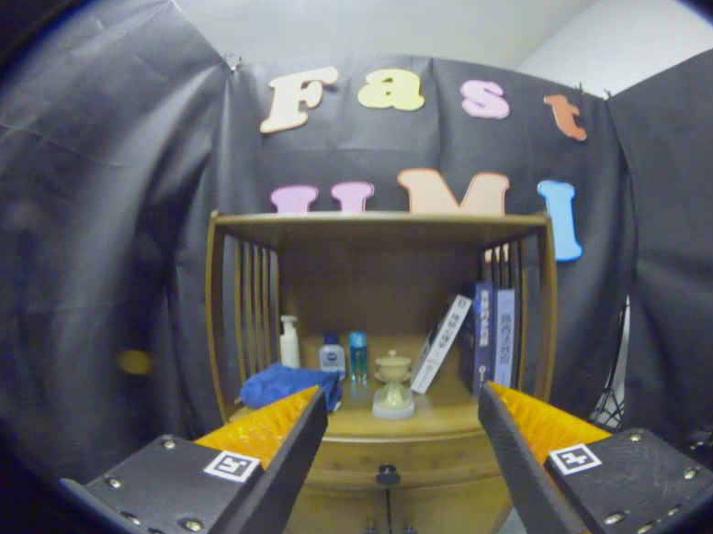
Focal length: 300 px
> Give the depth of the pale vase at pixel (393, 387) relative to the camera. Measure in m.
0.499 meters.
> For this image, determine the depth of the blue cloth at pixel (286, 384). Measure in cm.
49.6 centimeters.
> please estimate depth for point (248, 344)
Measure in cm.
55.1 centimeters.
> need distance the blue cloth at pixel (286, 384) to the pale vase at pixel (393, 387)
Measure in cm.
19.5 centimeters.
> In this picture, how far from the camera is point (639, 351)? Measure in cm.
71.9 centimeters.
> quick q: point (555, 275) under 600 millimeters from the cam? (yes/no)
Yes.
